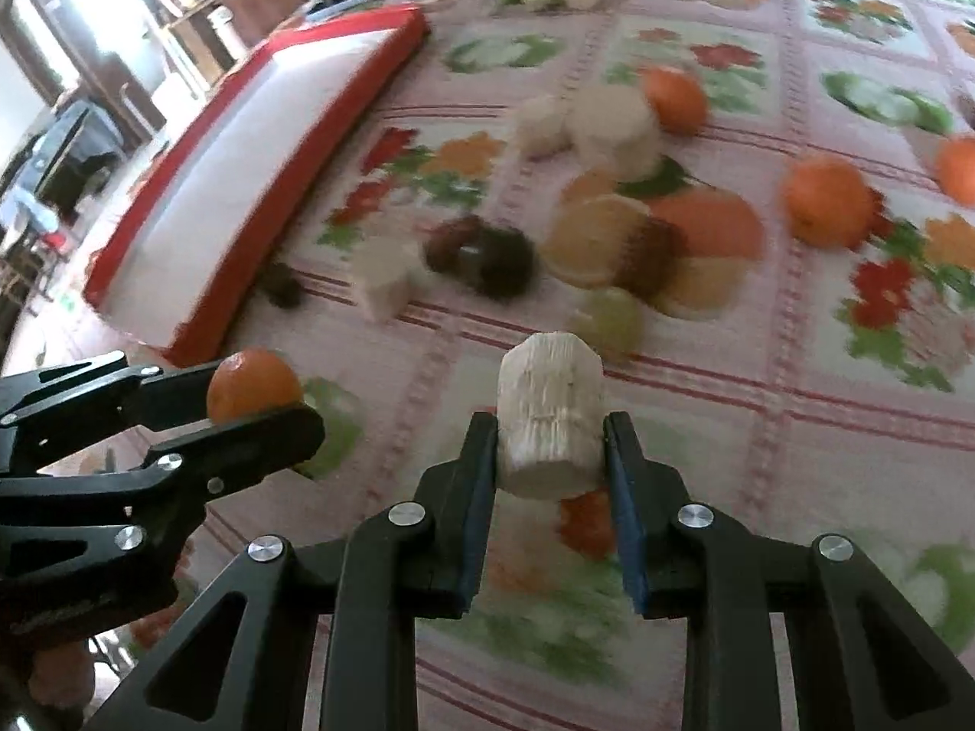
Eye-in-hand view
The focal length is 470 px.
To push the white chunk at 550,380 toward the small orange at 252,380, which side of the white chunk does my hand go on, left or right, from the camera's view?
Answer: right
The arm nudges the small orange at 252,380 directly toward the white chunk. In which image direction does the small orange at 252,380 move, right or left?
Answer: right
